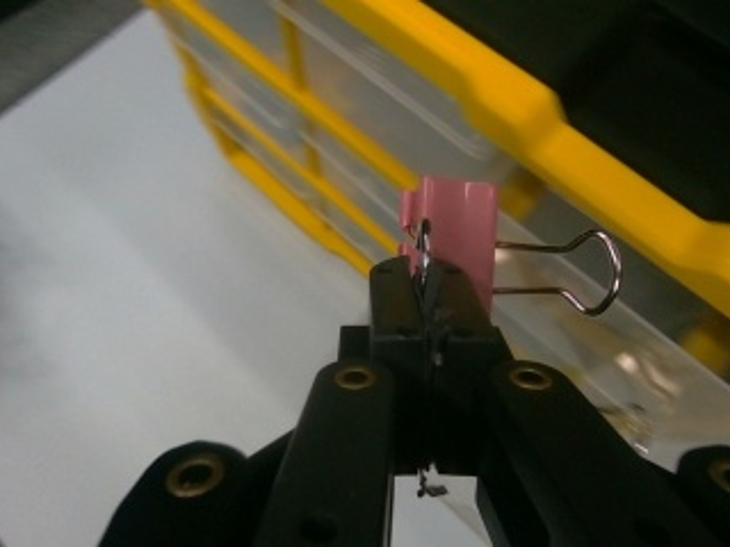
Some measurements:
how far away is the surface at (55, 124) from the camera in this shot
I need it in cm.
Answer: 51.4
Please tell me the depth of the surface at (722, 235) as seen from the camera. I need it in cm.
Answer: 13.8
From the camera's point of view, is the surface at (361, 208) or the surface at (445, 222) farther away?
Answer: surface at (361, 208)
